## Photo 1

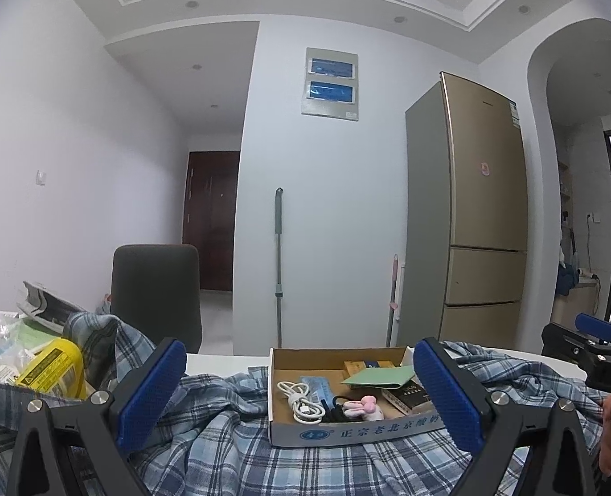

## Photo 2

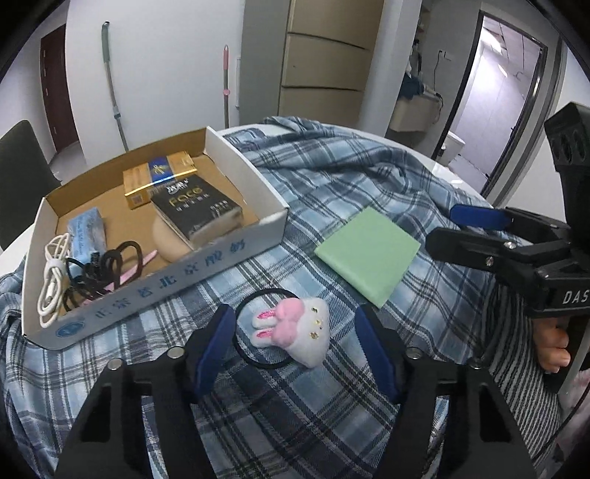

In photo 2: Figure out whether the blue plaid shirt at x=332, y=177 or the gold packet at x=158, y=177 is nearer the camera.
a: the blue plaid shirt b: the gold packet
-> b: the gold packet
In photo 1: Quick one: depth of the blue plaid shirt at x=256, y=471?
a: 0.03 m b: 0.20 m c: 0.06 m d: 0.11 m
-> b: 0.20 m
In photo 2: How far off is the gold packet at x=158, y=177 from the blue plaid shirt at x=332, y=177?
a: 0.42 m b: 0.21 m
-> b: 0.21 m
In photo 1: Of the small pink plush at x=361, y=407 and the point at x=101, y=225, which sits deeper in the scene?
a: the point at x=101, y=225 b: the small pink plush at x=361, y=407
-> a: the point at x=101, y=225
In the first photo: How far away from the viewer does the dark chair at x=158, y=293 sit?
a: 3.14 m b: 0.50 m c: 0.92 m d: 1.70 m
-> c: 0.92 m
